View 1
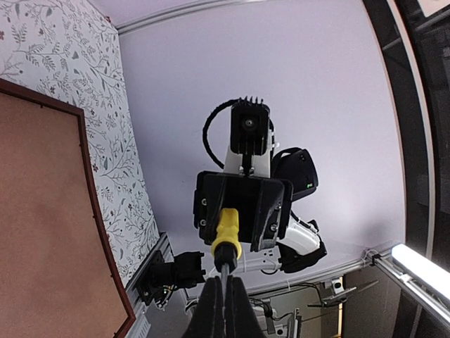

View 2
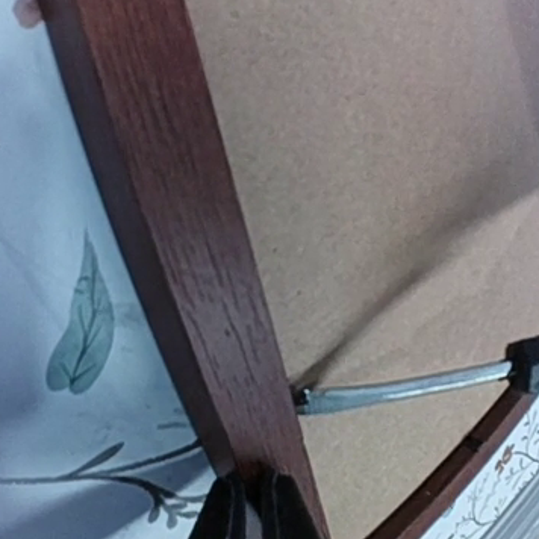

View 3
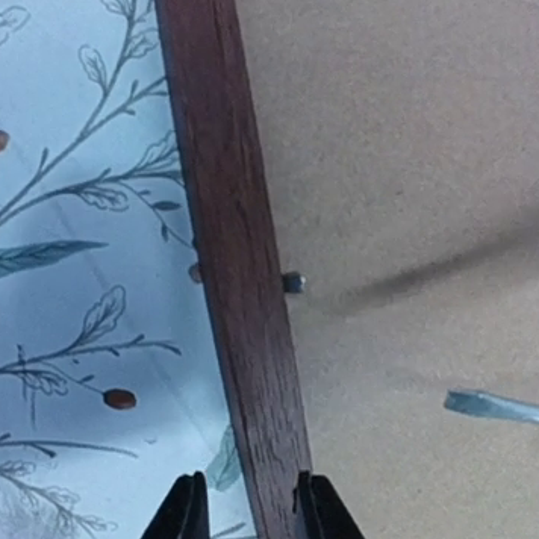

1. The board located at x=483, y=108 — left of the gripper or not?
No.
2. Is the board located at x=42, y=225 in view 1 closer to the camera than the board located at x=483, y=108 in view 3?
No.
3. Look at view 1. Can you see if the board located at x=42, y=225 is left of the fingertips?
Yes.
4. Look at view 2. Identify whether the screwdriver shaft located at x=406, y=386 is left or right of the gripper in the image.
Right.
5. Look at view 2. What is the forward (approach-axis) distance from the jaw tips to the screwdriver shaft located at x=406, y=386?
1.5 cm.
